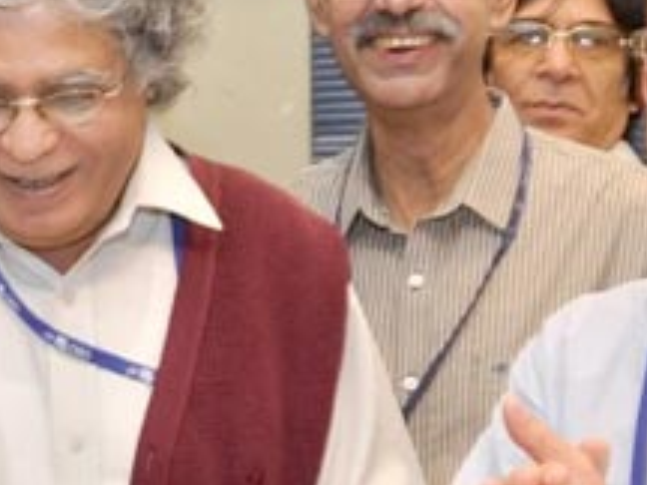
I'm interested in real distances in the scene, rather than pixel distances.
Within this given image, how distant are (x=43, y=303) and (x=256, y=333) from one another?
0.22 meters

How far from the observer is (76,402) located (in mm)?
1782

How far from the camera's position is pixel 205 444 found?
5.80ft

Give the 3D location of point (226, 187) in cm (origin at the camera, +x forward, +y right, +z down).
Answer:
(191, -10, -6)

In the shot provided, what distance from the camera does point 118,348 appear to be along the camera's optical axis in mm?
1817

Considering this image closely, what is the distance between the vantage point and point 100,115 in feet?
5.85

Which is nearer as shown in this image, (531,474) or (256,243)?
(531,474)

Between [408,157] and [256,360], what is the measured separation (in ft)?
1.80

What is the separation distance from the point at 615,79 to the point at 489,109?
2.99 ft

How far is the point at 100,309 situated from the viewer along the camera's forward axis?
1.84 metres

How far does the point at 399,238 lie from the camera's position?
2260 millimetres

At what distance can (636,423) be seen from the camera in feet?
5.51

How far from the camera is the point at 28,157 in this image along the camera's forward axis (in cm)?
174

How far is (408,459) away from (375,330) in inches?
12.8

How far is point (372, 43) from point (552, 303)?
0.38 meters

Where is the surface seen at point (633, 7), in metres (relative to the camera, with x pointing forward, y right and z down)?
(3.34, 0.53, -0.41)

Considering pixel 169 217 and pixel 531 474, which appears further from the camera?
pixel 169 217

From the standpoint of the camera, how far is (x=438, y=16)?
223 centimetres

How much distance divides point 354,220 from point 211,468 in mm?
605

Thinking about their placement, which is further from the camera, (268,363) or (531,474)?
(268,363)

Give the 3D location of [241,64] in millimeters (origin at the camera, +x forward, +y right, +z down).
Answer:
(5438, -244, -521)
